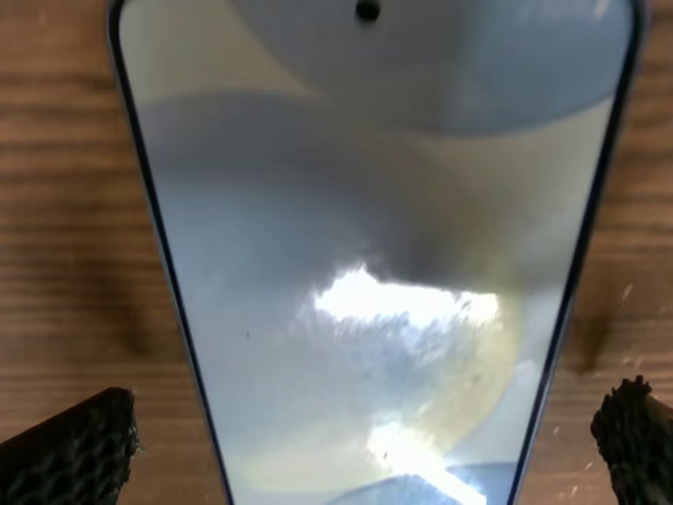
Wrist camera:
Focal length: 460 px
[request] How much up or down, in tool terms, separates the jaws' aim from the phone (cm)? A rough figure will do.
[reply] up 6 cm
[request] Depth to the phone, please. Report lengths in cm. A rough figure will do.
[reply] 7 cm
